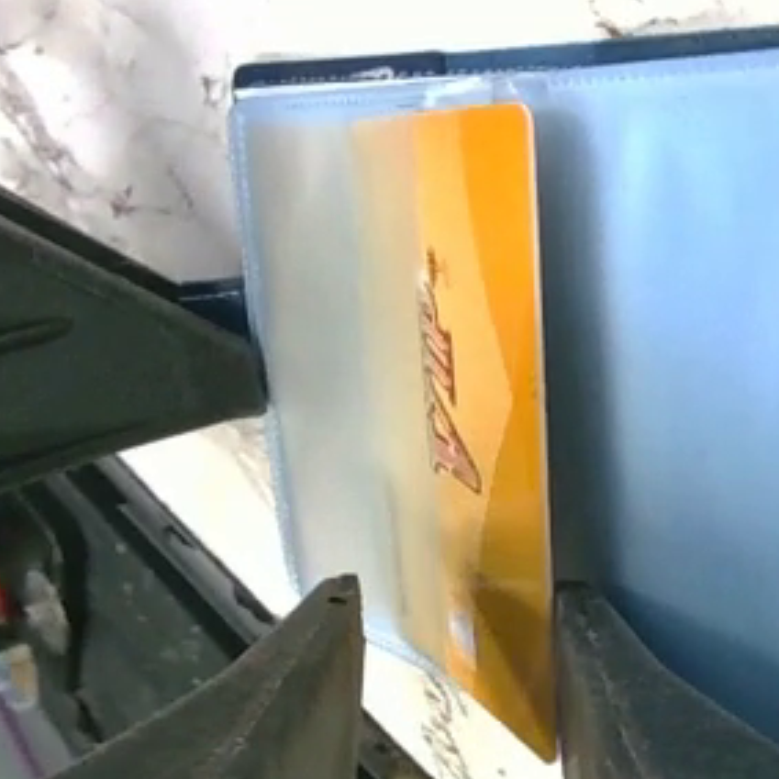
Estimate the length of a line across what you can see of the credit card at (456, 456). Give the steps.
True size ≈ 8.5 cm
Edge pixels: (438, 110), (469, 695)
Apparent size = √((469 - 438)² + (695 - 110)²) = 586 px
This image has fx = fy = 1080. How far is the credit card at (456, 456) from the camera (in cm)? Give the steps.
Depth = focal length × true size / apparent size = 1080 × 8.5 / 586 = 15.7 cm
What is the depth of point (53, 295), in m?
0.18
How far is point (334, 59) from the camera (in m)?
0.18
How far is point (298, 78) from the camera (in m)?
0.19
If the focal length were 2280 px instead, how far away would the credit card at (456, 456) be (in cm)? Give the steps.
Depth = focal length × true size / apparent size = 2280 × 8.5 / 586 = 33.1 cm
